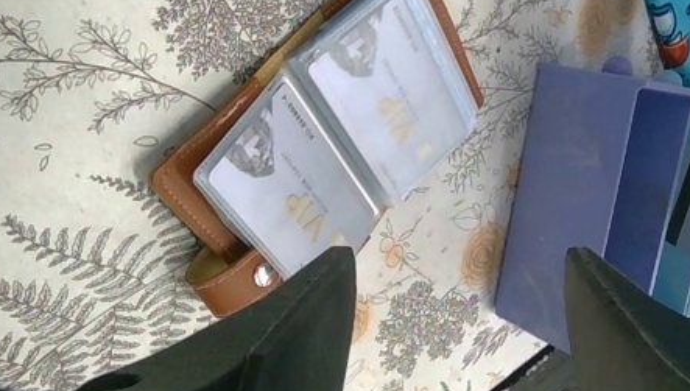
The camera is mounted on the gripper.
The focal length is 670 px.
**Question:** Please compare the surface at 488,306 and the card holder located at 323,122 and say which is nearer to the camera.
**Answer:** The card holder located at 323,122.

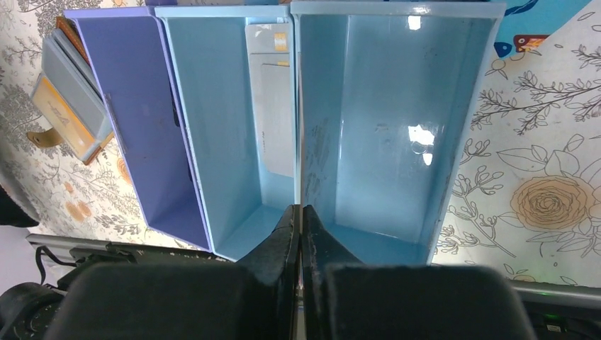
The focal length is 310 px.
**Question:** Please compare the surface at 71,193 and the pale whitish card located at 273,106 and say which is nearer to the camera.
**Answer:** The pale whitish card located at 273,106.

